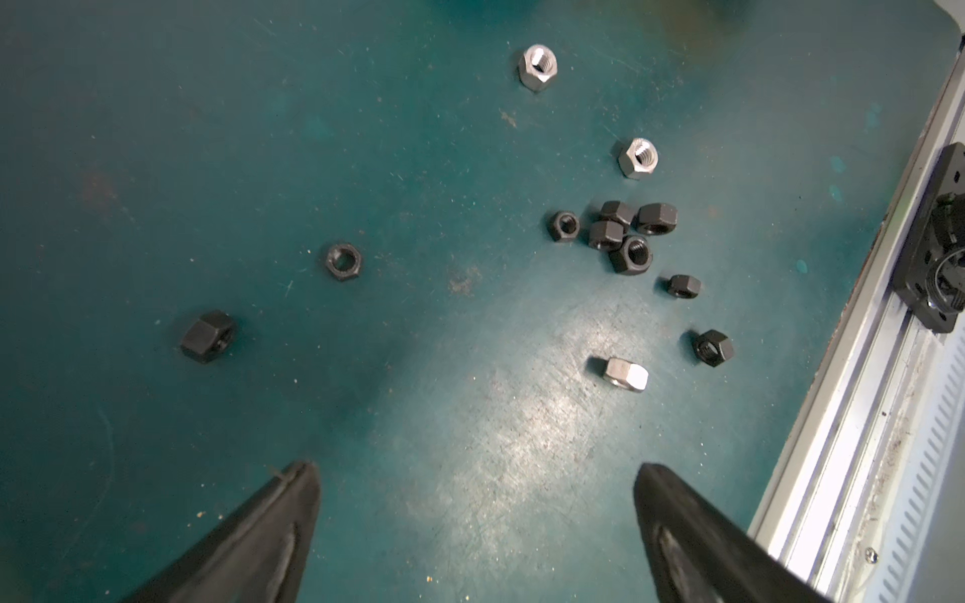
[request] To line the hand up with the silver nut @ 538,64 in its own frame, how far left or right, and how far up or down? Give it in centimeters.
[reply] right: 4.3 cm / up: 11.5 cm
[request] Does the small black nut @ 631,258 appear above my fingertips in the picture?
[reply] yes
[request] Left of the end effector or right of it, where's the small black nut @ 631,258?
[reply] right
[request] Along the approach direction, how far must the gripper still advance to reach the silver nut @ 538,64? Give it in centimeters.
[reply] roughly 21.6 cm
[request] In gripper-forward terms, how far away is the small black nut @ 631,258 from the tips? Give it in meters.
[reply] roughly 0.156 m
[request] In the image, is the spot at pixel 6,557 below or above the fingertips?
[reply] below
